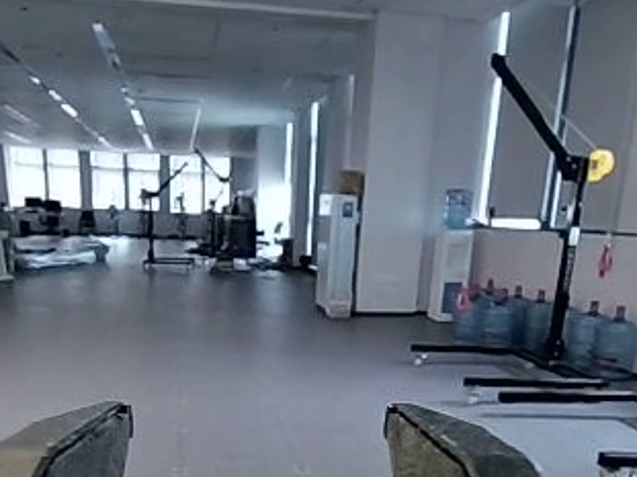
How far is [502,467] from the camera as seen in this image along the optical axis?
7.0cm

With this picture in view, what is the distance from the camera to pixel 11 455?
0.067m

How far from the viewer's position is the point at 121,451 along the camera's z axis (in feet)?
0.294

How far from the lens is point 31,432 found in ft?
0.242
